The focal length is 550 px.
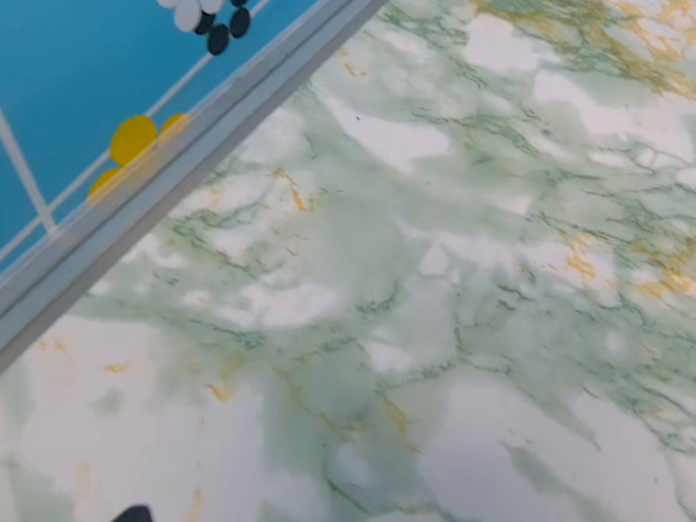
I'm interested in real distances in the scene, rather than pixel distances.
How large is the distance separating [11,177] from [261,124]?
0.114 m

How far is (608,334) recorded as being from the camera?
8.32 inches

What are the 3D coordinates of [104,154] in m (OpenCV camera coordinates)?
(-0.122, -0.053, 0.298)

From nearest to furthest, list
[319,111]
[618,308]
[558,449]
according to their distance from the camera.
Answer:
1. [558,449]
2. [618,308]
3. [319,111]

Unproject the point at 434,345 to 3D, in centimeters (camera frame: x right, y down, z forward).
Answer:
(3.6, 3.0, 21.7)

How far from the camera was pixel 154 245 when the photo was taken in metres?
0.253

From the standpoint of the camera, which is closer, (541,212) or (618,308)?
(618,308)

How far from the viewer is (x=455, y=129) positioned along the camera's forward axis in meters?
0.275

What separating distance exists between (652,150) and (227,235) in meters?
0.206

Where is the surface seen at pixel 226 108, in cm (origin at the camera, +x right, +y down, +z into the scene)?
(-6.7, -8.3, 32.4)

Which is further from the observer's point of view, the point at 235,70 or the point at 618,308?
the point at 235,70

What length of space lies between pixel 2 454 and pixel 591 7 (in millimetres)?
351

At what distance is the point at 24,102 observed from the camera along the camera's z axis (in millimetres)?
254

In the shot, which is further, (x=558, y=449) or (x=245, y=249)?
(x=245, y=249)

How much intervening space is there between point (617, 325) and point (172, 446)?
172 mm

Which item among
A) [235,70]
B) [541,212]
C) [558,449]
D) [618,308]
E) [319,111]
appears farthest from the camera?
[235,70]

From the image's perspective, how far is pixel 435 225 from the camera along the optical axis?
0.246 m

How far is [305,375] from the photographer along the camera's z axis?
21.6 cm

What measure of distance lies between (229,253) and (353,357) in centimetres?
7.2

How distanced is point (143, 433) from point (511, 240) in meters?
0.160

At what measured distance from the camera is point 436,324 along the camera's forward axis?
8.71 inches

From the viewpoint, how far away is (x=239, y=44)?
0.339 metres

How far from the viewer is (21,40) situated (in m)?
0.241
